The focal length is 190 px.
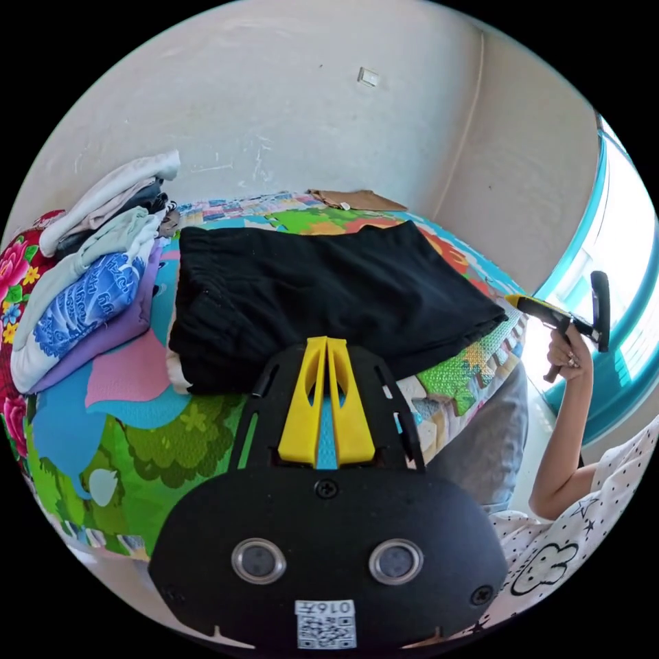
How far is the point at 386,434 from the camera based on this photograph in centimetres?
6.5

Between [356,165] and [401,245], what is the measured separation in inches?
39.60

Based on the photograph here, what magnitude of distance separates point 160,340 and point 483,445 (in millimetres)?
726

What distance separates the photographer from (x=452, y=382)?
26.3 centimetres

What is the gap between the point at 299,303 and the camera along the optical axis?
251 mm

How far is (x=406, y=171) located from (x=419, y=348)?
1.677 m

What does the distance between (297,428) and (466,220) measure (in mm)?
2303

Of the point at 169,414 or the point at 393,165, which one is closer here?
the point at 169,414

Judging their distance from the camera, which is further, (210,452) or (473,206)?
(473,206)

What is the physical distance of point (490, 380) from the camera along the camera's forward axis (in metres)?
0.281

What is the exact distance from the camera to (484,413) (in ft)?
1.243

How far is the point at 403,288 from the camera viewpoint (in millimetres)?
333

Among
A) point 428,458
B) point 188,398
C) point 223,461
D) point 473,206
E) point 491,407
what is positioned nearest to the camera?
point 223,461

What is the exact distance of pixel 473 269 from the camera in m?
0.570

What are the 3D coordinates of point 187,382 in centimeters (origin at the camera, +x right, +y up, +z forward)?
(-15.0, -4.9, 16.5)

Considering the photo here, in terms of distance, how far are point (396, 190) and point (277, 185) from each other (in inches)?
38.98

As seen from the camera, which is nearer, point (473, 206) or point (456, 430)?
point (456, 430)

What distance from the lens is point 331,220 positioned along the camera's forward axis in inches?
25.98

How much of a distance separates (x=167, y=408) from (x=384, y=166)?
1.684 metres

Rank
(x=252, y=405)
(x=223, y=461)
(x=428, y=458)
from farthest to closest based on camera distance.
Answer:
(x=428, y=458) > (x=223, y=461) > (x=252, y=405)

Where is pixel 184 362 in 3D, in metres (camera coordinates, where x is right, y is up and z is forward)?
(-0.149, -0.029, 0.162)

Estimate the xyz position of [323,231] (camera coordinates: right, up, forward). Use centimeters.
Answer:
(-2.1, 32.7, 56.3)

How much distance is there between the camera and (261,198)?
83.0cm
